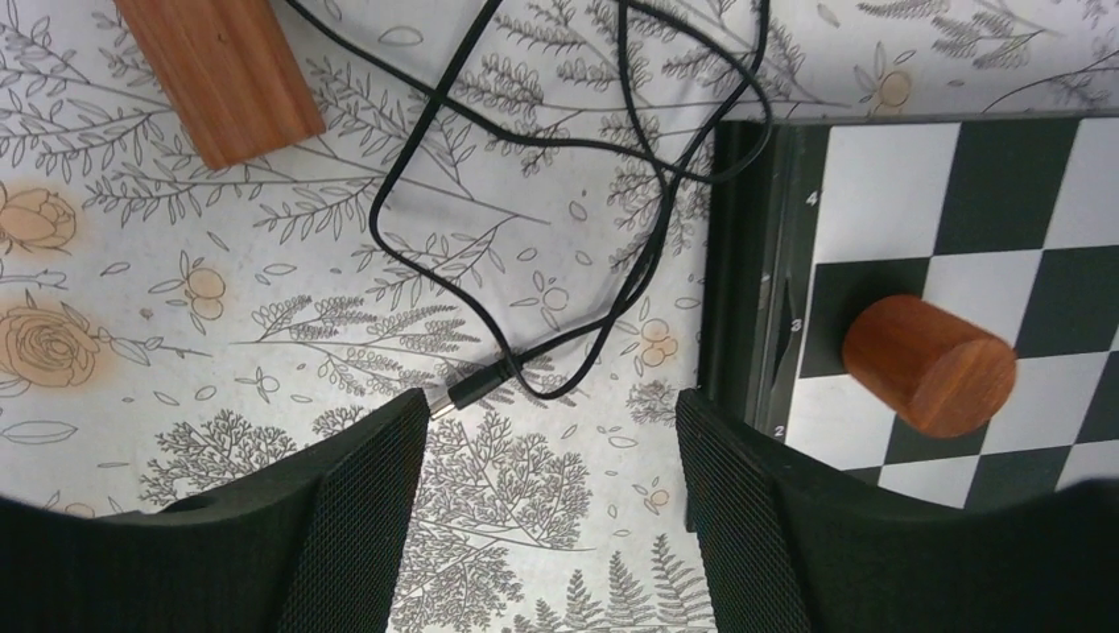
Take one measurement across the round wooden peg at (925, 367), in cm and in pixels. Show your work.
Physical span ≈ 2.9 cm
Edge pixels: (900, 418), (952, 314)
Span in pixels = sqrt((952 - 900)^2 + (418 - 314)^2) = 116 px
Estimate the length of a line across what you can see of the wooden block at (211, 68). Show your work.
Physical span ≈ 3.2 cm
Edge pixels: (165, 91), (283, 35)
Span in pixels = sqrt((283 - 165)^2 + (91 - 35)^2) = 131 px
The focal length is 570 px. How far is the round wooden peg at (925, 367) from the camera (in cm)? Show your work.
Distance = focal length * physical span / span in pixels = 570 * 2.9 / 116 = 14.2 cm
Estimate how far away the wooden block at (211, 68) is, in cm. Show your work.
Distance = focal length * physical span / span in pixels = 570 * 3.2 / 131 = 13.9 cm
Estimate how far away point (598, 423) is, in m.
0.207
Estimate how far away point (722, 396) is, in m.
0.185
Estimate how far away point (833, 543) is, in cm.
6.6
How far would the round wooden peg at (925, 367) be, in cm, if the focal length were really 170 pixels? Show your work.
Distance = focal length * physical span / span in pixels = 170 * 2.9 / 116 = 4.2 cm
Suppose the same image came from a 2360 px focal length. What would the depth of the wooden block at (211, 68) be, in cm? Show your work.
Distance = focal length * physical span / span in pixels = 2360 * 3.2 / 131 = 57.6 cm
